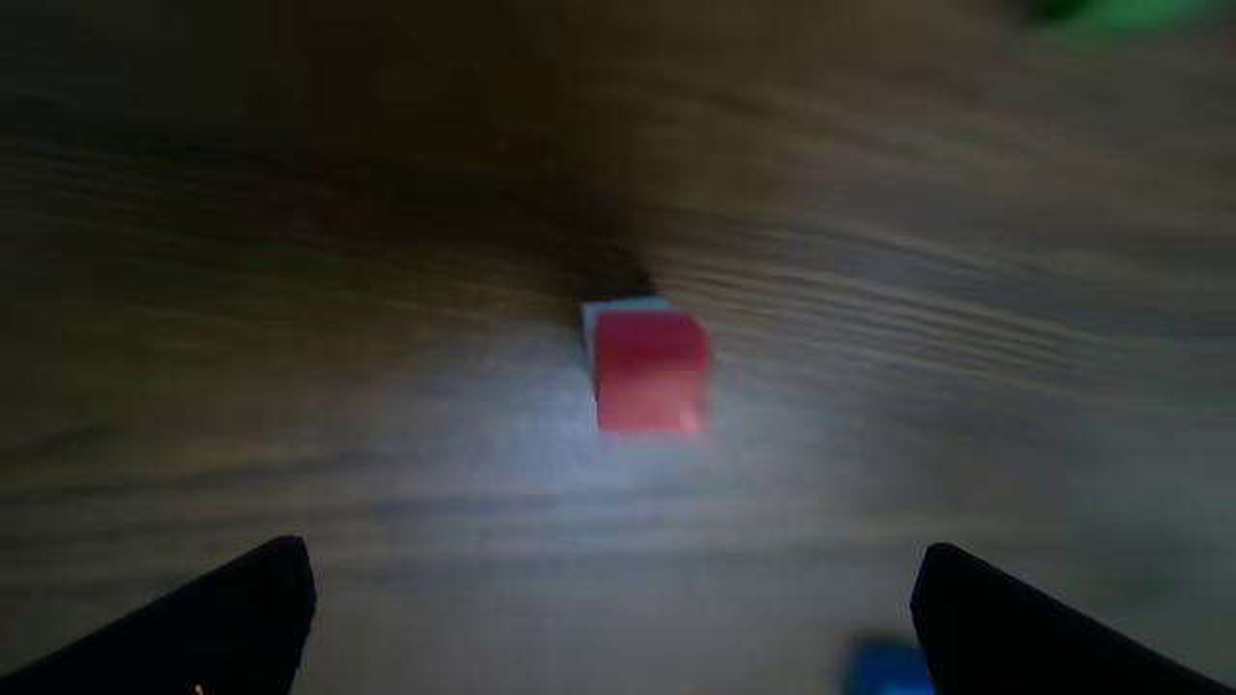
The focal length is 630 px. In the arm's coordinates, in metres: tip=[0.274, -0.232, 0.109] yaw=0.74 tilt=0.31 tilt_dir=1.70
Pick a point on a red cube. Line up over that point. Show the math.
Red cube: pixel (651, 371)
Where the gripper would land: (565, 380)
Error right in the picture ≈ 0.018 m
Error up in the picture ≈ 0.018 m
Picture right, in the arm's axes = (cos(yaw), sin(yaw)) = (cos(0.74), sin(0.74)) = (0.738, 0.674)
Picture up, in the arm's axes = (-sin(yaw), cos(yaw)) = (-0.674, 0.738)
Move = error right · picture right + error up · picture up = 0.018 · (0.738, 0.674) + 0.018 · (-0.674, 0.738) = (0.001, 0.025) m
New position = tip + move = (0.274, -0.232) + (0.001, 0.025) = (0.275, -0.207) m
Length of the move = √(0.001² + 0.025²) = 0.025 m
Lined up before moving (within 0.02 m)? 0.025 ≥ 0.02, so no
